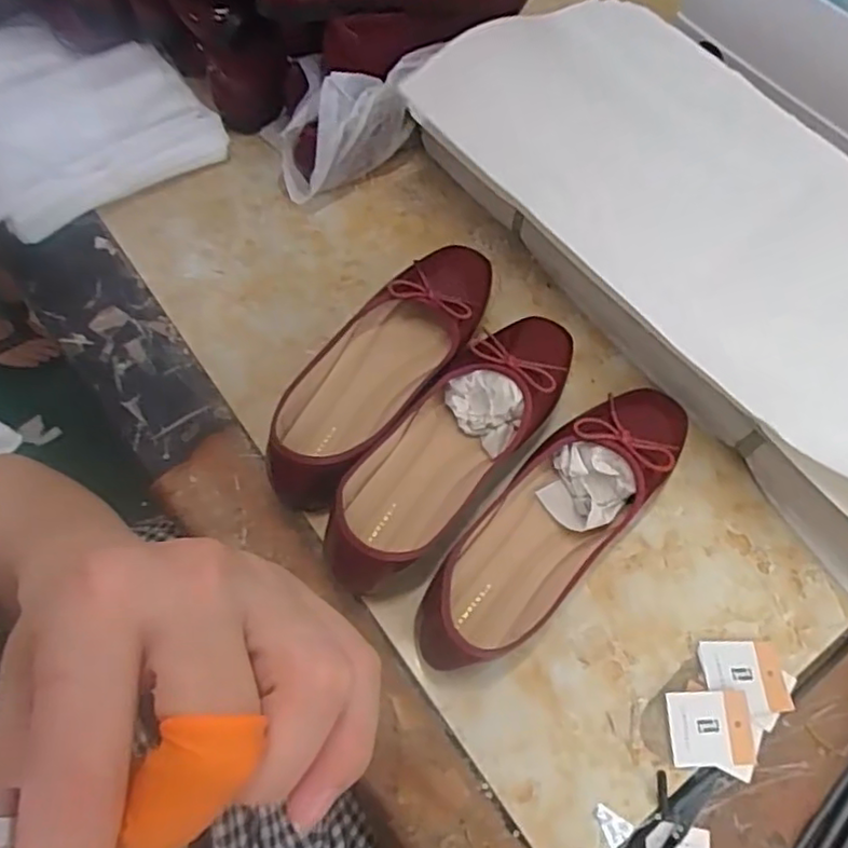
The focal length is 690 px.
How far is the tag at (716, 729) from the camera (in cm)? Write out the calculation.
Opposite edges: (669, 729), (752, 729)
Physical size across the view ≈ 5.3 cm
Size in the image = 752 − 669 = 83 px
Depth = focal length × physical size / size in the image = 690 × 5.3 / 83 = 44.1 cm
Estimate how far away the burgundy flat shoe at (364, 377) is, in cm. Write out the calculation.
Opposite edges: (475, 250), (272, 488)
Physical size across the view ≈ 23.5 cm
Size in the image = √((475 − 272)² + (488 − 250)²) = 313 px
Depth = focal length × physical size / size in the image = 690 × 23.5 / 313 = 51.8 cm
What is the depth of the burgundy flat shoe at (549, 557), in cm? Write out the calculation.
Opposite edges: (668, 395), (428, 665)
Physical size across the view ≈ 24.9 cm
Size in the image = √((668 − 428)² + (665 − 395)²) = 361 px
Depth = focal length × physical size / size in the image = 690 × 24.9 / 361 = 47.6 cm
